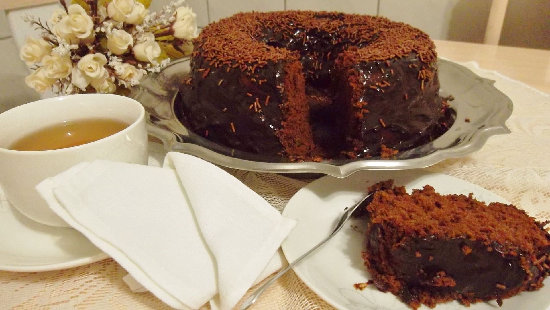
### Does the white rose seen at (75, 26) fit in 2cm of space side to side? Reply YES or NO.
NO

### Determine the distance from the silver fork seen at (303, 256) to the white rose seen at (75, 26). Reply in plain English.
Just about 32.3cm.

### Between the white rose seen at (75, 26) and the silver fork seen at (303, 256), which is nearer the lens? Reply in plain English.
The silver fork is closest.

